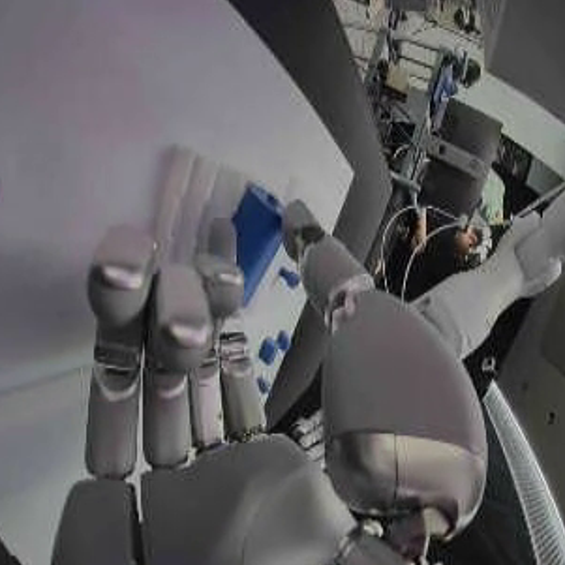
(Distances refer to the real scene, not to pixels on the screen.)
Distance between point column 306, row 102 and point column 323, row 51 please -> Close to 4.0 cm.
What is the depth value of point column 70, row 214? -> It's about 8.0 cm away.
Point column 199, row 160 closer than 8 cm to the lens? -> No
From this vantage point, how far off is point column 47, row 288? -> 8.0 cm, roughly.
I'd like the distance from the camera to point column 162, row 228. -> Around 12.3 cm.
